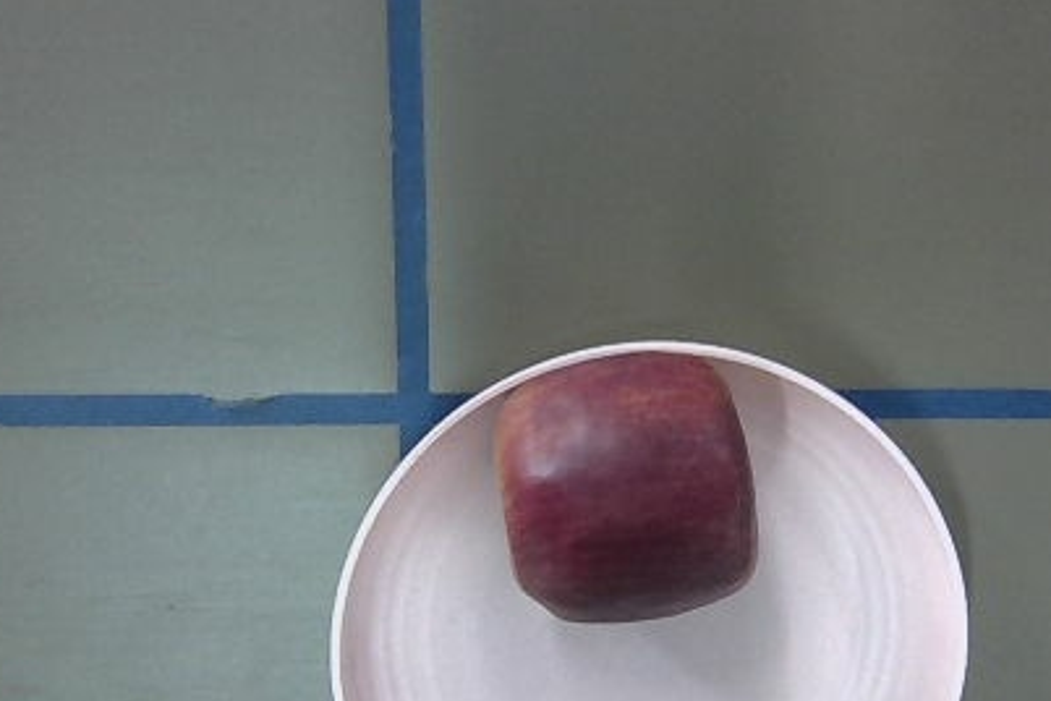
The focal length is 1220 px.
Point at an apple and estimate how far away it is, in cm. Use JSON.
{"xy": [620, 451], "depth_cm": 31.5}
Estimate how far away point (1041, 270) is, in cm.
38.8
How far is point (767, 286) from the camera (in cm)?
38.2
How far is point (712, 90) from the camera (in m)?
0.37
